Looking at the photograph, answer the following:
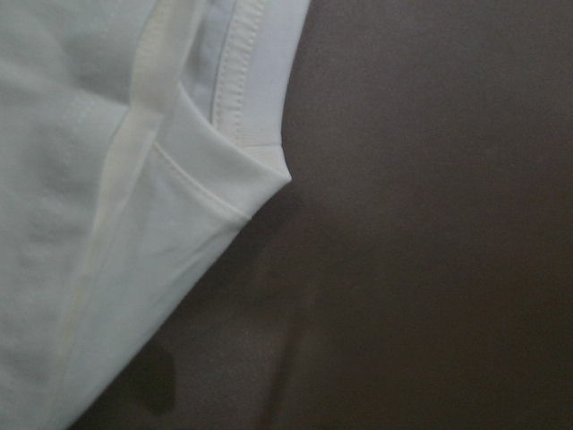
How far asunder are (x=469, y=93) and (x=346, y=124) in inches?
2.60

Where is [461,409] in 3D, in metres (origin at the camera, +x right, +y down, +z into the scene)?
(0.084, 0.095, 0.200)

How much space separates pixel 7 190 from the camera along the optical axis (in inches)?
5.98

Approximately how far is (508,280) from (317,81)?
0.137 meters

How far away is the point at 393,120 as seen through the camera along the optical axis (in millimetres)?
192

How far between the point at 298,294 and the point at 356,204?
1.88 inches

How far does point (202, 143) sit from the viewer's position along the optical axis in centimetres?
16.6

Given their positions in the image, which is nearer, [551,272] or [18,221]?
[18,221]

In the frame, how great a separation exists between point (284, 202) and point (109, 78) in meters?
0.085

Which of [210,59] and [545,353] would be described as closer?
[210,59]

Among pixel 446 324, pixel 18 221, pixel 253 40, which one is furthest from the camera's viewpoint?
pixel 446 324

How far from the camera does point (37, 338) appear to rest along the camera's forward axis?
0.151 metres

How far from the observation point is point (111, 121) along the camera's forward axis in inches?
6.29

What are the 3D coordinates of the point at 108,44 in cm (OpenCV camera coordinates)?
(-6.8, -6.5, 15.8)

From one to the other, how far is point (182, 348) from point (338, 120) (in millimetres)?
118

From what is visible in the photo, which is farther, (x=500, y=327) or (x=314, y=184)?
(x=500, y=327)

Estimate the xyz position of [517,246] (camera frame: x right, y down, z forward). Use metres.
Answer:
(0.116, 0.017, 0.208)

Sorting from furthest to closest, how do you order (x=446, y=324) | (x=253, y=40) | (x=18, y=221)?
(x=446, y=324) → (x=253, y=40) → (x=18, y=221)

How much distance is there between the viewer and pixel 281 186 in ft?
0.578

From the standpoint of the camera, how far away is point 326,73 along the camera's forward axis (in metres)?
0.184

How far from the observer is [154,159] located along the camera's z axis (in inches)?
6.41

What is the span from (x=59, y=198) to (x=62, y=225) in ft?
0.033

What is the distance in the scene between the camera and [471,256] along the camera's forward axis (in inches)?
7.95
